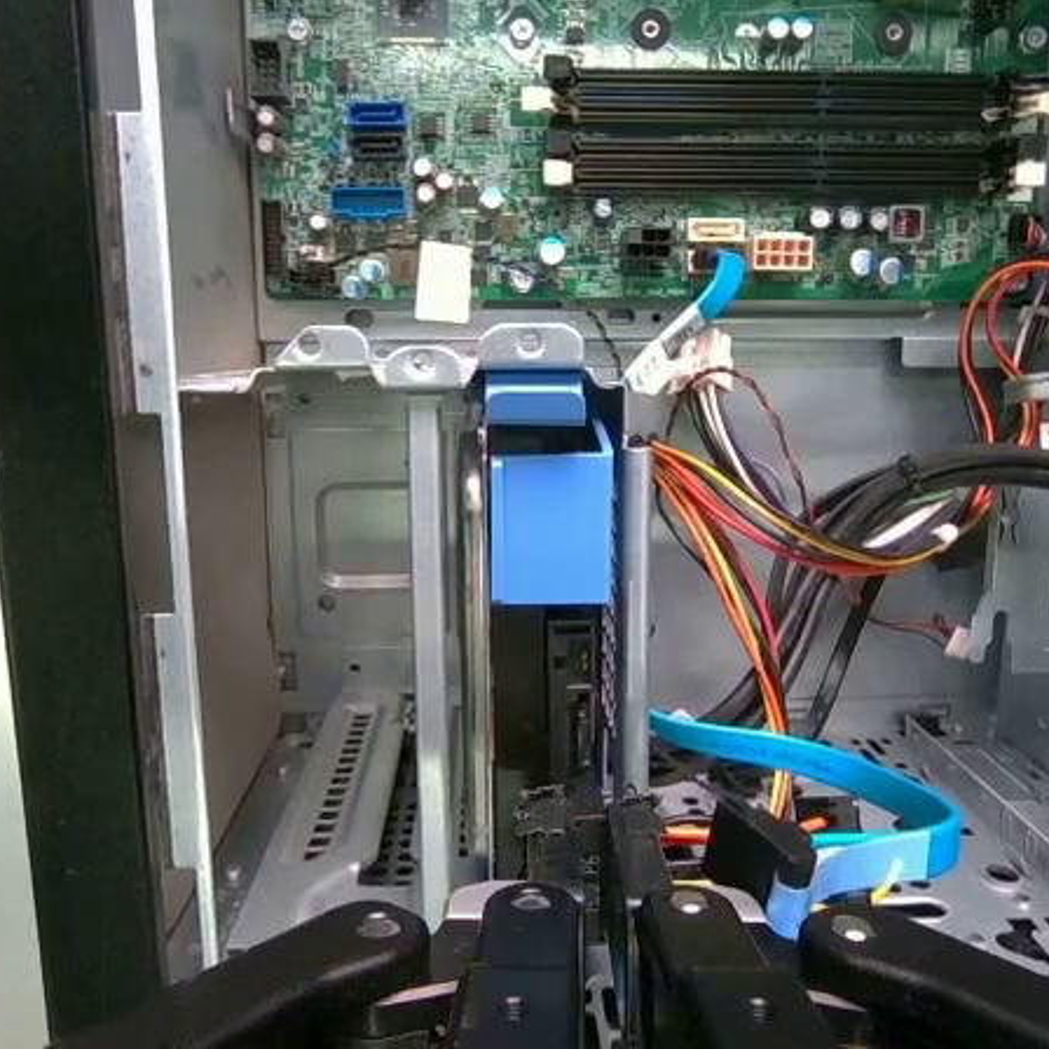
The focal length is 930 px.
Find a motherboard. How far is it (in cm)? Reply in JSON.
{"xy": [506, 113], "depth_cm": 28.4}
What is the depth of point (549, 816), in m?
0.162
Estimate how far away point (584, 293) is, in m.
0.294
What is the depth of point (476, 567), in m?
0.167
